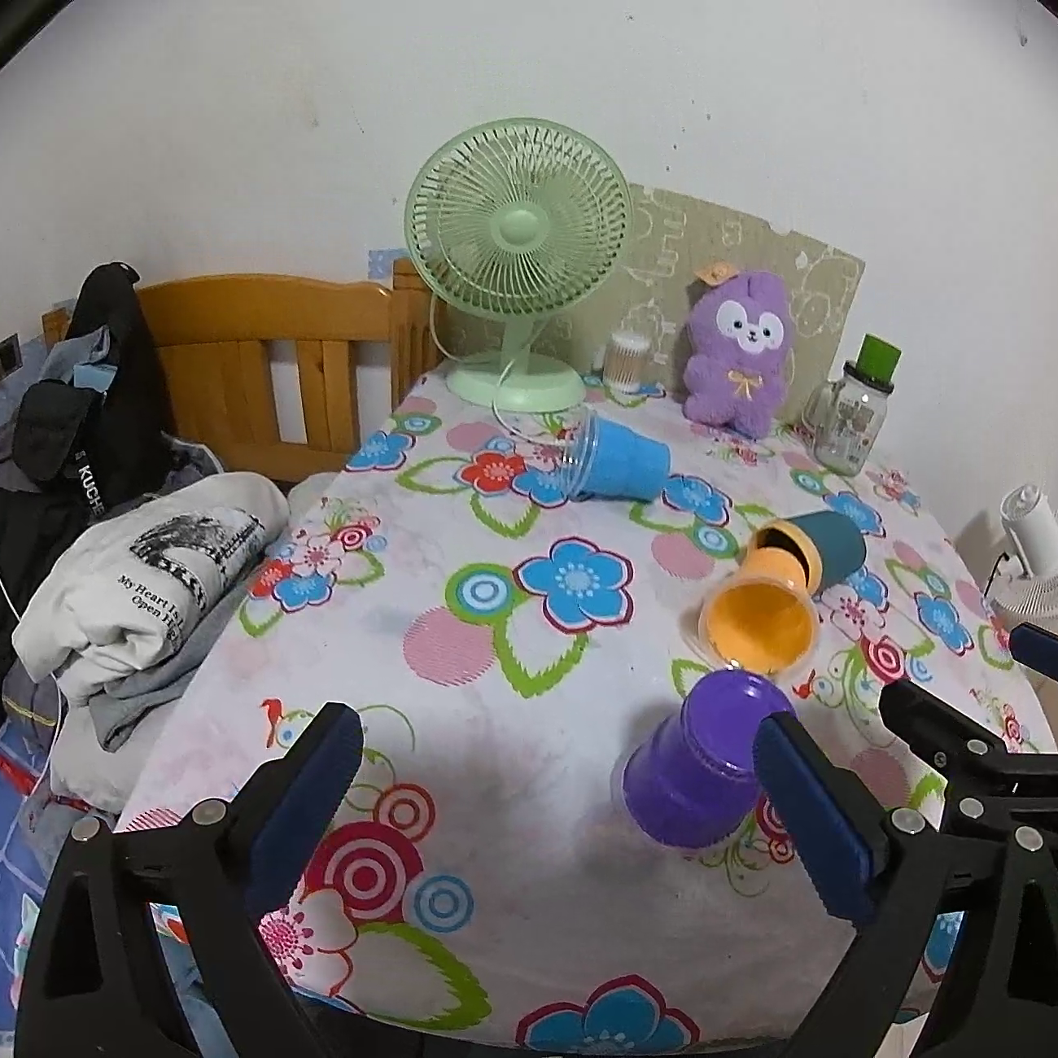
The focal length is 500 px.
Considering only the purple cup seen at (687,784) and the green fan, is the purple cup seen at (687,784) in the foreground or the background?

the foreground

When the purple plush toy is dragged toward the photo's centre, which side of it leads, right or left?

left

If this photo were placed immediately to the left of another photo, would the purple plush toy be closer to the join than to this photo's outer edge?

yes

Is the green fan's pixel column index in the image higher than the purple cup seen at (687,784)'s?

no

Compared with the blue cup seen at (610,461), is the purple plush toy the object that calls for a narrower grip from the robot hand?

no

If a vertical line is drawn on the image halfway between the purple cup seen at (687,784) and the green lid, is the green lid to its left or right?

right

